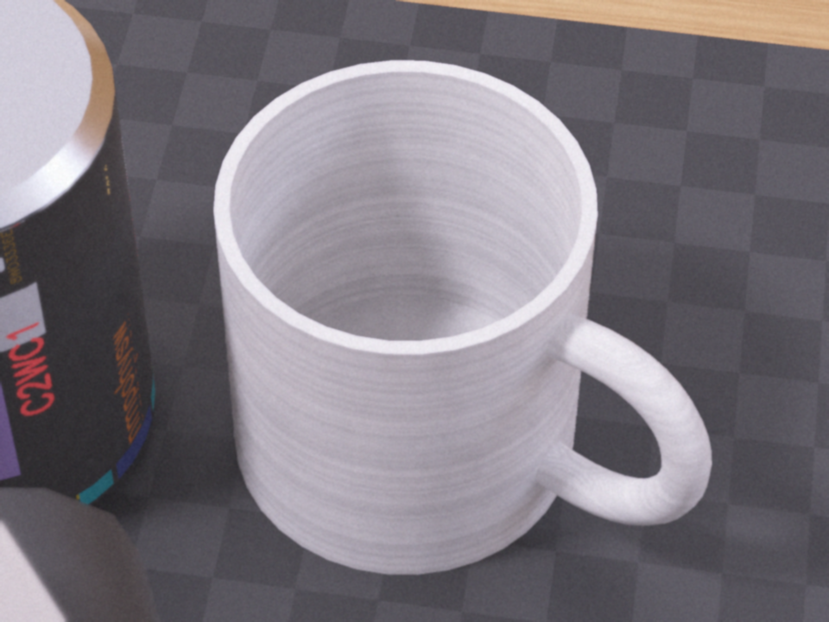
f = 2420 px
- Using depth, how far is the mug at (x=422, y=257) from pixel (x=230, y=320)? Use a full sentence.
- Taking depth into account, the mug at (x=422, y=257) and pixel (x=230, y=320) are 8 cm apart.
- Using depth, how far is pixel (x=481, y=303) from pixel (x=50, y=34)? Use a full sentence.
- Taking depth into account, pixel (x=481, y=303) and pixel (x=50, y=34) are 14 cm apart.
- Using depth, how far is pixel (x=43, y=274) from pixel (x=244, y=513)? Use a full sentence.
- Taking depth into account, pixel (x=43, y=274) and pixel (x=244, y=513) are 9 cm apart.
- Using depth, how far is pixel (x=692, y=331) from pixel (x=576, y=218)? Use a full sentence.
- Taking depth into account, pixel (x=692, y=331) and pixel (x=576, y=218) are 8 cm apart.
- What's the distance from my viewpoint to pixel (x=576, y=218)? Use a full sentence.
- The depth of pixel (x=576, y=218) is 50 cm.
